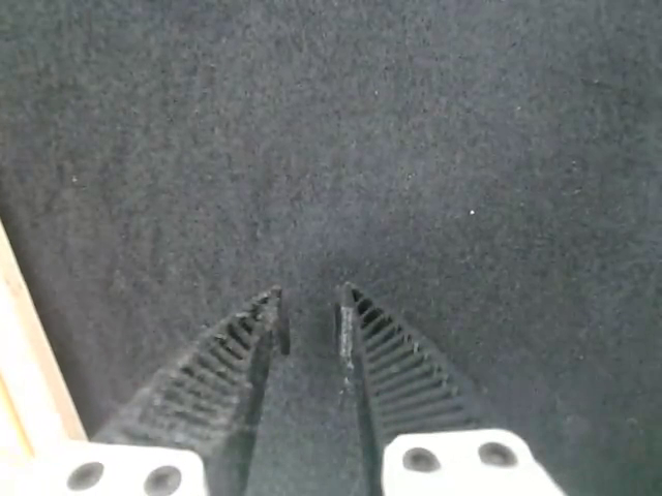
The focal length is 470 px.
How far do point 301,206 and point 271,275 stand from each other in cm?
2.3

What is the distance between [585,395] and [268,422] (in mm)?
97

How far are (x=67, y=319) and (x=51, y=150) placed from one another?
5.1 cm

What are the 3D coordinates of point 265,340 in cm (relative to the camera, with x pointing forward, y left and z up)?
(10.8, 1.8, -2.1)

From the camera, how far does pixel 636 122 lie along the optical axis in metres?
0.142

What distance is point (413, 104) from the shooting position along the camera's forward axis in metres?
0.141

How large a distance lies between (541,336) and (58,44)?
16.9 cm

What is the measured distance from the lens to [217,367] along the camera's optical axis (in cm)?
9.6

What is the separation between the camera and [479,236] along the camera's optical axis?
142 mm

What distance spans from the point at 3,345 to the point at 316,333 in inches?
3.51

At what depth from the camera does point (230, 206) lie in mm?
140

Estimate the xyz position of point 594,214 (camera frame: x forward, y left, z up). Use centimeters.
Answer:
(14.2, -7.6, 1.0)

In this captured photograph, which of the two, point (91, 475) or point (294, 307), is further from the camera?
point (294, 307)

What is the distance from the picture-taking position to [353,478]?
0.466 ft

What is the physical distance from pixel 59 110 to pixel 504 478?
0.488 feet

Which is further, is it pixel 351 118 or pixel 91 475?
pixel 351 118

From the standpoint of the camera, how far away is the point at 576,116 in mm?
142

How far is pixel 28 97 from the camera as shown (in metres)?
0.138

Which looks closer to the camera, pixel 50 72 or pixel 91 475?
pixel 91 475

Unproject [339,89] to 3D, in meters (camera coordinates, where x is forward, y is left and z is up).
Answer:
(0.140, 0.001, 0.048)

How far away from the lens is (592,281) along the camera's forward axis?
0.143 meters
